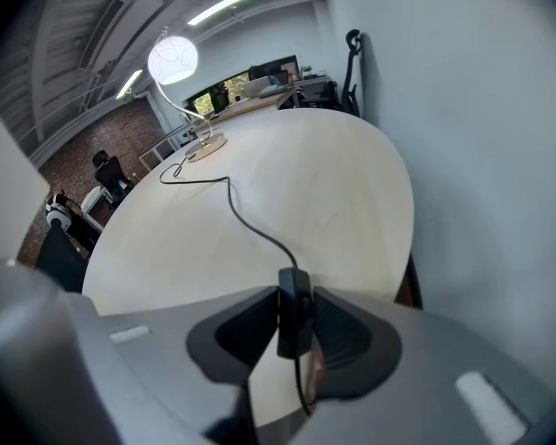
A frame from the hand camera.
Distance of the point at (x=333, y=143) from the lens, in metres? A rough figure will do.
0.25

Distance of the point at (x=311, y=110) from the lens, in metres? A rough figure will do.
0.45

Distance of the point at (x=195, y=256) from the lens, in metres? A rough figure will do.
0.18

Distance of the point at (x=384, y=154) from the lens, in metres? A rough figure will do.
0.19

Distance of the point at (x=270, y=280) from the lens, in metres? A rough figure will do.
0.13

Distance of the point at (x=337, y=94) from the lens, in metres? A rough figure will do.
1.02

